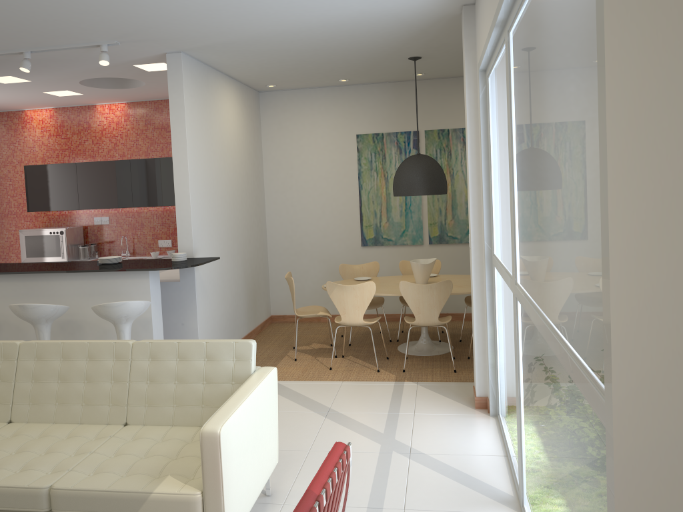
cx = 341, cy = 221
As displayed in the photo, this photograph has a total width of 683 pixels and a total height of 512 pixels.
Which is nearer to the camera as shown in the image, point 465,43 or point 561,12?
point 561,12

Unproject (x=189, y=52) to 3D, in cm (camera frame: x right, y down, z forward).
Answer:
(-146, -163, 569)

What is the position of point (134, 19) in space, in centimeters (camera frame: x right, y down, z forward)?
(-160, -156, 457)

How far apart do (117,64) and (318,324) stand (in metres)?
4.10

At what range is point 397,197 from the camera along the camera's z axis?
25.7 feet

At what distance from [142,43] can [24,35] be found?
0.93 metres

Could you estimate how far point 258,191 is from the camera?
25.8ft

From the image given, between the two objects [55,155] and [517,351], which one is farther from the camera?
[55,155]

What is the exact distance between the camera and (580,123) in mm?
1645

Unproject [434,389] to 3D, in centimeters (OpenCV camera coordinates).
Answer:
(83, 149, 525)

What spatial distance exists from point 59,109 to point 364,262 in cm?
495

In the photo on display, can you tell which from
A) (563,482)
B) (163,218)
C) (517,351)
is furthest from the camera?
(163,218)

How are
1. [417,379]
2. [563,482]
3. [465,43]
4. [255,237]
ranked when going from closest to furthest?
[563,482] < [465,43] < [417,379] < [255,237]

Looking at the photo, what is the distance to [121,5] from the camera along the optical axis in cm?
421

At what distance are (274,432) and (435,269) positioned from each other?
402 centimetres

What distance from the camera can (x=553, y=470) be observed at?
2.28 metres

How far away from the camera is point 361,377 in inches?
224

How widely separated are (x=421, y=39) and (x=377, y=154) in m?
2.40

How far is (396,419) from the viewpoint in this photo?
461 cm

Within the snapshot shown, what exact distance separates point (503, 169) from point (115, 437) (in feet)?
9.11

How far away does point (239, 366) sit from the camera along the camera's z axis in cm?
353

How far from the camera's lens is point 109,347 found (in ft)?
12.1

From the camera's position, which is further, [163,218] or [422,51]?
[163,218]
